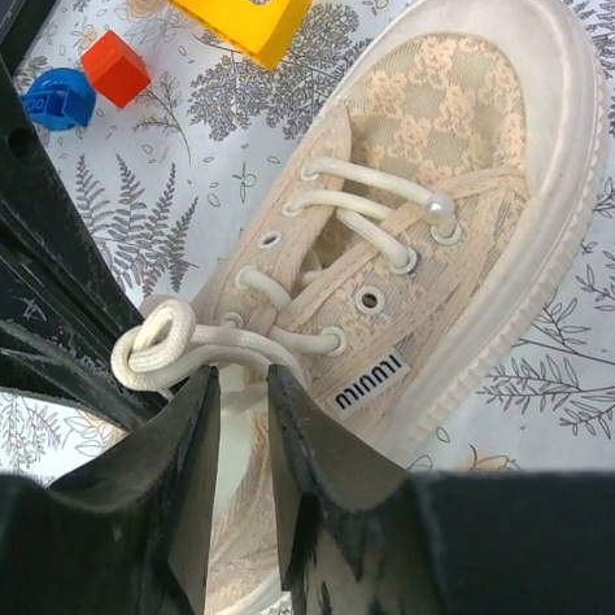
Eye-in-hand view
> How far are the gripper fingertips from the yellow block?
around 19.5 centimeters
> The shoe within 3 centimeters of the fingers' ends?
no
